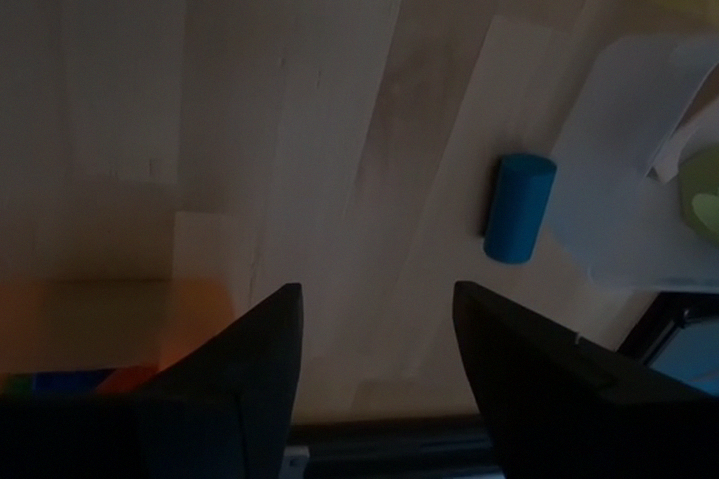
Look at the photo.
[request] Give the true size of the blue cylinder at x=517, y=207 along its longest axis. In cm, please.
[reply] 6.6 cm
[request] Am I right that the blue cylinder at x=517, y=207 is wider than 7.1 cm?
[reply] nope
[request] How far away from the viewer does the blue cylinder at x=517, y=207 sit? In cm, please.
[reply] 24.5 cm
